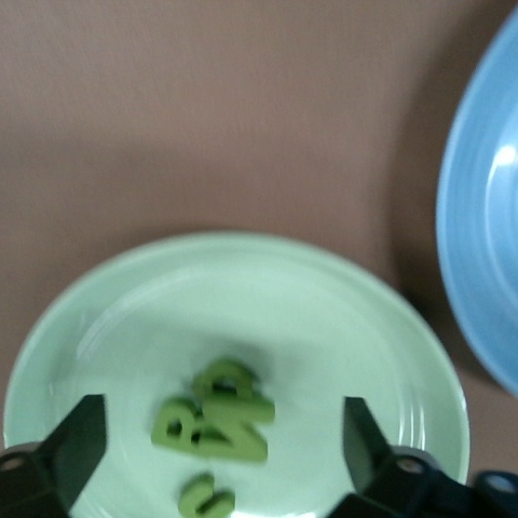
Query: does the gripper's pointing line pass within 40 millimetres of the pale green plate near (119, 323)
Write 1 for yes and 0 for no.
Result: 0
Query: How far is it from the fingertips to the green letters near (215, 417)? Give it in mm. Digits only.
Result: 21
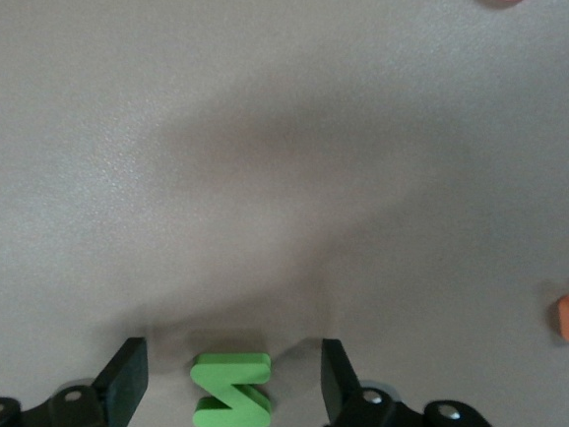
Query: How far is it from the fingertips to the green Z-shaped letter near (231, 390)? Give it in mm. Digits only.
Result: 12
